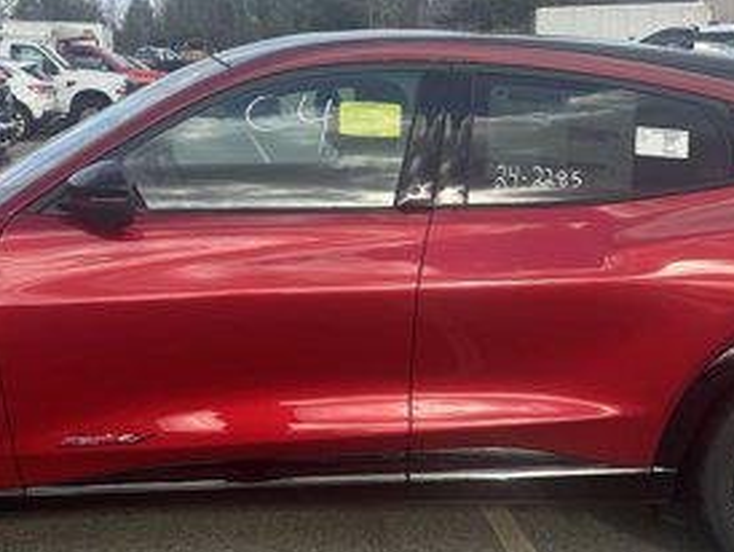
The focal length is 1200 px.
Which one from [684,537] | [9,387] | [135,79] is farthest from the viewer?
[135,79]

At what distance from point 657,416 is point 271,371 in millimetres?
1193

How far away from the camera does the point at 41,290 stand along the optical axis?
3411 mm

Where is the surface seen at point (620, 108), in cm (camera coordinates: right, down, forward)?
(76, -50, 378)

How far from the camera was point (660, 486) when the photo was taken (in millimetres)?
3804

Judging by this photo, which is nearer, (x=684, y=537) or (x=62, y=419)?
(x=62, y=419)

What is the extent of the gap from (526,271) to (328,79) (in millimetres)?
825

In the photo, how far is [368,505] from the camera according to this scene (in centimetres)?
375

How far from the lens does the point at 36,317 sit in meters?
3.40

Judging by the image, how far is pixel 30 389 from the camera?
3.43 meters

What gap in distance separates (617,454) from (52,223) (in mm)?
1847

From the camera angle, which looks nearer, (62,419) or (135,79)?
(62,419)

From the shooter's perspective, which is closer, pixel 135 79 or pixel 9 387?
pixel 9 387

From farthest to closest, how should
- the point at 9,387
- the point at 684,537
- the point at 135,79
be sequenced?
1. the point at 135,79
2. the point at 684,537
3. the point at 9,387

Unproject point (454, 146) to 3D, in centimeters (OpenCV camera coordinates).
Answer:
(26, -38, 367)

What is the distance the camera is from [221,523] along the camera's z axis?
13.8ft

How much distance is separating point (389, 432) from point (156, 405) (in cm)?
70

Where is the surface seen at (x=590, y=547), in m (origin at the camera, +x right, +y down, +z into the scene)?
(0.77, 0.93, 4.09)

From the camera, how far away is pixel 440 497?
3.73 metres

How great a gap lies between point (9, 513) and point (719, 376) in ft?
7.31

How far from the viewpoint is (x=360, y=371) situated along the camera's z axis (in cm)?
356

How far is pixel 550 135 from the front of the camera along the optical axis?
3.72 m

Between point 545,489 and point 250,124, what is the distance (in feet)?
4.74
